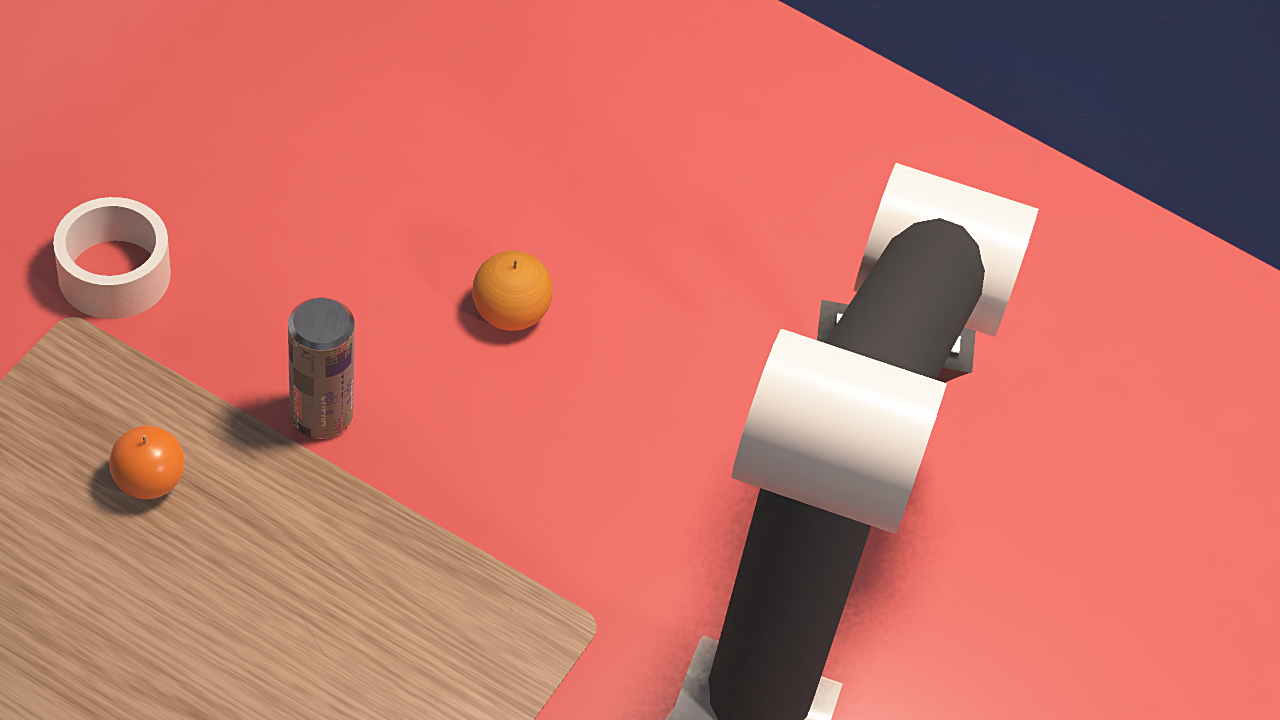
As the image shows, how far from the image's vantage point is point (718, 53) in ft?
7.872

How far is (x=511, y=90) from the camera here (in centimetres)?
234.5

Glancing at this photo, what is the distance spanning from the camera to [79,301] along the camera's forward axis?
2135 millimetres

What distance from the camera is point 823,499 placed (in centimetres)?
157.6

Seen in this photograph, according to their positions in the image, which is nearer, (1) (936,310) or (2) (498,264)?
(1) (936,310)

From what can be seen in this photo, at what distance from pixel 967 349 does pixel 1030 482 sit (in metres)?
0.187

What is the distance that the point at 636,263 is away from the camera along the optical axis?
2.239 meters

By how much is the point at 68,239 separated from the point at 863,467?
2.884 ft

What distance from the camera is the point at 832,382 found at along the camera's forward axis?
1.560m

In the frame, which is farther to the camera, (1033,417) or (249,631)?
(1033,417)

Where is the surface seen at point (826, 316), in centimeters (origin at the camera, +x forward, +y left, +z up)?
(200.6, -14.9, 3.5)

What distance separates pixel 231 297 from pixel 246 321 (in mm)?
29

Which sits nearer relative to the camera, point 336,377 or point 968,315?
point 968,315

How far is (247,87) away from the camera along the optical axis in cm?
231.3

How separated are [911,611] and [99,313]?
732 millimetres

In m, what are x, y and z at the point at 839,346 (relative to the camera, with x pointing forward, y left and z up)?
(1.629, -0.130, 0.009)

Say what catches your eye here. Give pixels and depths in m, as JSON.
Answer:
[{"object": "can", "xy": [321, 367], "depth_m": 2.008}]

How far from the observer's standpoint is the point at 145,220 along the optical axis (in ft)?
7.075
